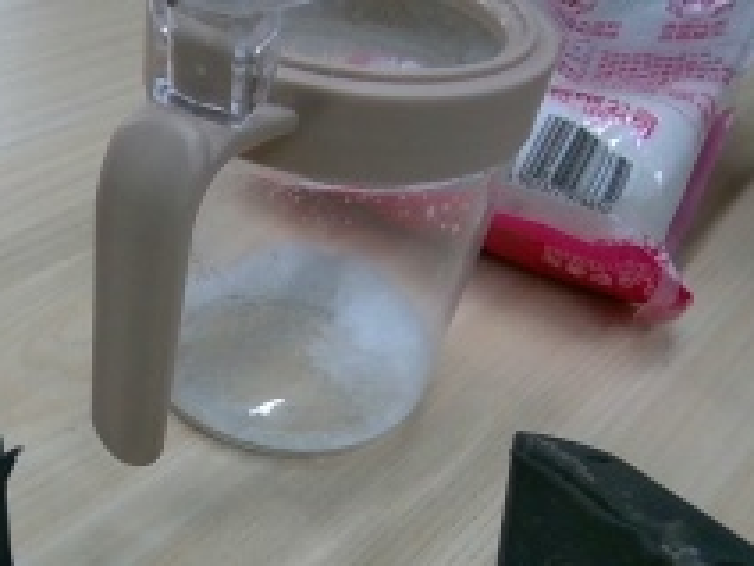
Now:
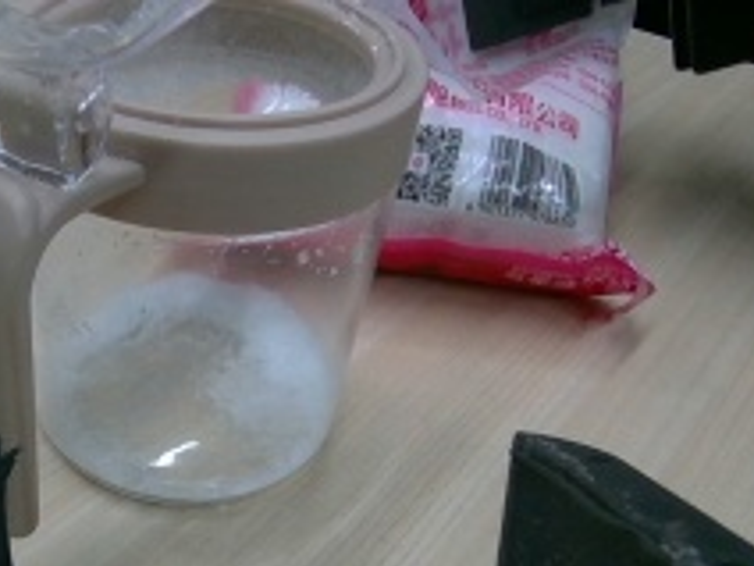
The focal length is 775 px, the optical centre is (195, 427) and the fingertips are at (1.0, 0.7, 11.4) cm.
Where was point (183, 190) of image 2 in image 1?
[331, 137]
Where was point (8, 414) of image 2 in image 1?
[155, 348]
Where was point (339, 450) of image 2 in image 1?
[431, 414]
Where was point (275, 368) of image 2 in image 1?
[369, 335]
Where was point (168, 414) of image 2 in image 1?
[269, 369]
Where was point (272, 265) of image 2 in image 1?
[398, 220]
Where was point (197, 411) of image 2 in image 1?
[296, 368]
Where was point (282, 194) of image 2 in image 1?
[420, 145]
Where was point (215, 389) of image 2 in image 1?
[313, 350]
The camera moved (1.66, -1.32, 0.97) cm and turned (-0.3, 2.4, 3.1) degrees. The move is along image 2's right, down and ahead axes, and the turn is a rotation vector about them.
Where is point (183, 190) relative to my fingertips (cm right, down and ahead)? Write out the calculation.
Same point in image 1: (331, 137)
Lens distortion: small
Corrected for the turn = (331, 137) rotated by (0.3, -2.4, -3.1) degrees = (282, 128)
Shift in x = 282 - 183 = 99 px
Pixels from centre = 282 - 195 = 87 px
Depth = (focal length * move right - pixels from centre * move ahead) / shift = (775 * 1.66 - 87 * 0.97) / 99 = (1286.5 - 84.39) / 99 = 1202.11 / 99 = 12.1 cm
Right of the camera = (x - centre x) * depth / focal length = (183 - 195) * 12.1 / 775 = -0.2 cm
Down from the camera = (y - centre y) * depth / focal length = (190 - 427) * 12.1 / 775 = -3.7 cm
Offset = (right, down, depth) - fingertips = (-0.2, -3.7, 12.1) - (1.0, 0.7, 11.4) = (-1.2, -4.4, 0.7) cm
Between the fingers? no
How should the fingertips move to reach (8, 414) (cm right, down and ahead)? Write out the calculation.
Same point in image 1: (155, 348)
Lens distortion: small
Corrected for the turn = (155, 348) rotated by (0.3, -2.4, -3.1) degrees = (118, 347)
Shift in x = 118 - 8 = 110 px
Pixels from centre = 118 - 195 = -77 px
Depth = (focal length * move right - pixels from centre * move ahead) / shift = (775 * 1.66 - (-77) * 0.97) / 110 = (1286.5 - (-74.69)) / 110 = 1361.19 / 110 = 12.4 cm
Right of the camera = (x - centre x) * depth / focal length = (8 - 195) * 12.4 / 775 = -3.0 cm
Down from the camera = (y - centre y) * depth / focal length = (414 - 427) * 12.4 / 775 = -0.2 cm
Offset = (right, down, depth) - fingertips = (-3.0, -0.2, 12.4) - (1.0, 0.7, 11.4) = (-4.0, -0.9, 1.0) cm
Between the fingers? maybe
